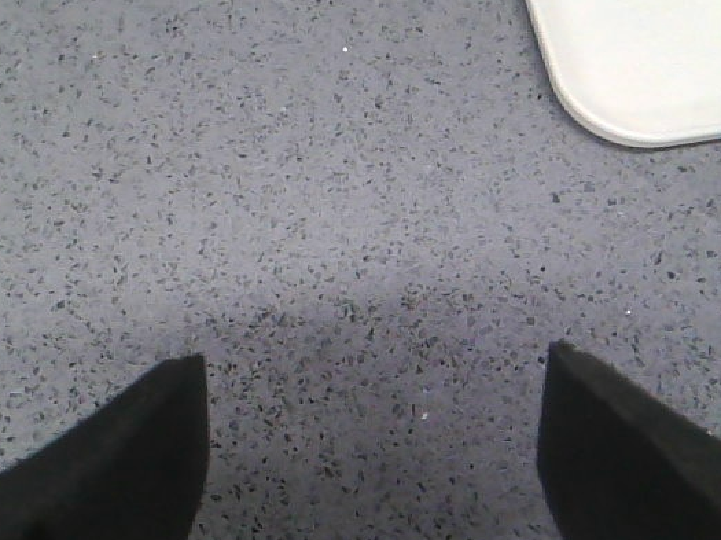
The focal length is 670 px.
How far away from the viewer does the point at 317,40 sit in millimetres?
263

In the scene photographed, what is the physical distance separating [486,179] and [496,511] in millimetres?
113

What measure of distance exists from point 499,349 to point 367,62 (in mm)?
121

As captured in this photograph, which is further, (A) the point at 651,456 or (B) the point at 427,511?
(B) the point at 427,511

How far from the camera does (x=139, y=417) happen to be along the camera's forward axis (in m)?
0.09

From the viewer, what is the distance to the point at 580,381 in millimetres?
99

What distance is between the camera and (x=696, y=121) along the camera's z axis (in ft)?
0.82

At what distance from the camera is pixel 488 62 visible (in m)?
0.26

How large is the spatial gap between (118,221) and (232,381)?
70 millimetres

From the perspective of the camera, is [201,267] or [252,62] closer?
[201,267]

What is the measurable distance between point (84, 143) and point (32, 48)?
0.05 m

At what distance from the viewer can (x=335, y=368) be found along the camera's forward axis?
22.1cm

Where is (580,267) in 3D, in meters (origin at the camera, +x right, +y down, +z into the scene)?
(0.077, -0.001, 0.234)

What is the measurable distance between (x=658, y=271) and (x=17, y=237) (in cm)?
22.2

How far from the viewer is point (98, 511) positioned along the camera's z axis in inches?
3.11

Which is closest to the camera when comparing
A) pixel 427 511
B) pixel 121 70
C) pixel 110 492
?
pixel 110 492

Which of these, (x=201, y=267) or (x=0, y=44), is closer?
(x=201, y=267)

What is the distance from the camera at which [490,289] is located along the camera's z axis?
0.23 meters

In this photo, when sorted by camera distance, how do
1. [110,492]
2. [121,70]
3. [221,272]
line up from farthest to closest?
[121,70] > [221,272] > [110,492]

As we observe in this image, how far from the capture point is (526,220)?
24.0cm

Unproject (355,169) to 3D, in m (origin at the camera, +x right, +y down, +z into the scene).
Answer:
(-0.002, -0.037, 0.245)

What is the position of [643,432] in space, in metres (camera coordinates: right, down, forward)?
(0.035, 0.020, 0.084)

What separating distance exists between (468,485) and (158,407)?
139 mm
